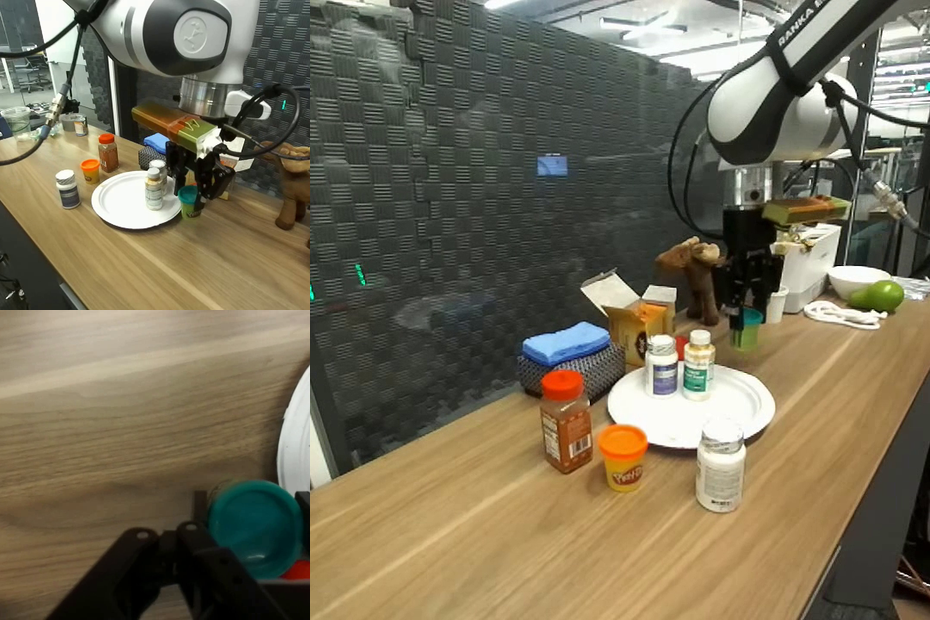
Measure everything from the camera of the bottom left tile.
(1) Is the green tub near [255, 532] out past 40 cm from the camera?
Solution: No
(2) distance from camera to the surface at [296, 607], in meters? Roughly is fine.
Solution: It's about 0.08 m away.
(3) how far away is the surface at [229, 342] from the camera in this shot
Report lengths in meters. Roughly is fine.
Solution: Roughly 0.22 m from the viewpoint.
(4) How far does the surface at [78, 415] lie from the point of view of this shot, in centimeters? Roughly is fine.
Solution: The surface at [78, 415] sits about 24 cm away.
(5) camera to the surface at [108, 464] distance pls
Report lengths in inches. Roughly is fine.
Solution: 10 in.
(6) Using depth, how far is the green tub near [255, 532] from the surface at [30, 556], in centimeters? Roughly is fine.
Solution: Approximately 19 cm.
